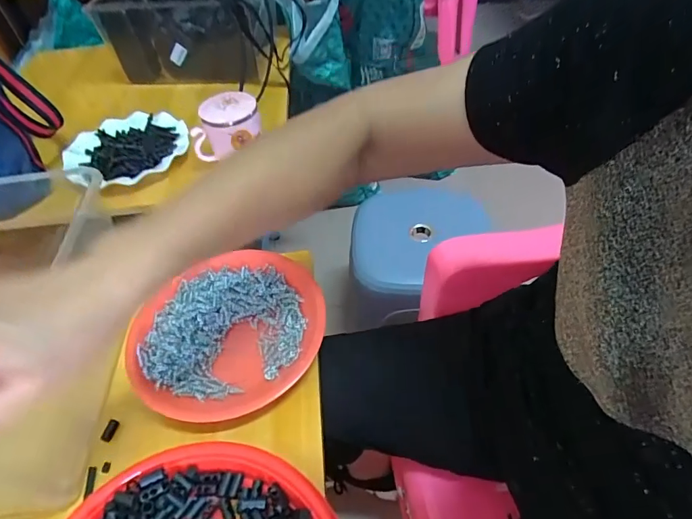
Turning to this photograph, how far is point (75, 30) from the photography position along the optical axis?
117.7 centimetres

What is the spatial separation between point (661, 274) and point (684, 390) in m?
0.074

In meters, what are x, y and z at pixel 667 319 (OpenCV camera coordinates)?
(0.184, 0.035, 0.249)

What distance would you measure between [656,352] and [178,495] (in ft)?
1.165

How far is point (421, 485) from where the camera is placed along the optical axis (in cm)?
52.5

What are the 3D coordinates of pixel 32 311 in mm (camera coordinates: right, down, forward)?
(-170, 28, 236)

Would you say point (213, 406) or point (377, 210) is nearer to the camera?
point (213, 406)

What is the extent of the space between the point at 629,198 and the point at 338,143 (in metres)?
0.190

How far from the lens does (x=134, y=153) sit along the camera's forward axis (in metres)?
0.649

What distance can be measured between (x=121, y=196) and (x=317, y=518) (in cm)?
50.9

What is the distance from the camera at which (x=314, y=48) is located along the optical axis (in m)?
0.999

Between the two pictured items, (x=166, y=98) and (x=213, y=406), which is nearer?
(x=213, y=406)

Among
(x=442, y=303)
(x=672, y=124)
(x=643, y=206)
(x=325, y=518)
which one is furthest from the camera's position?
(x=442, y=303)

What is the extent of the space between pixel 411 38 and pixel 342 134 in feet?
2.943

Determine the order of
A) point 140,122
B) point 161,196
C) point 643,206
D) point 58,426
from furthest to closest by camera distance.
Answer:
1. point 140,122
2. point 161,196
3. point 58,426
4. point 643,206

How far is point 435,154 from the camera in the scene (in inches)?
13.06

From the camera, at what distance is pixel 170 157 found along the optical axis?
650 millimetres

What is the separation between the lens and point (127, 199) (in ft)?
2.054

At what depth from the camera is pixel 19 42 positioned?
3.798 feet

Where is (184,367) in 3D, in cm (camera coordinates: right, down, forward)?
(-15.7, 10.5, 42.4)

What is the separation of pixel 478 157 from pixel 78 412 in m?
0.409

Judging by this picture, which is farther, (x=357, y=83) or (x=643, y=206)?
(x=357, y=83)

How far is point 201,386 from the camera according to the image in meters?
0.414
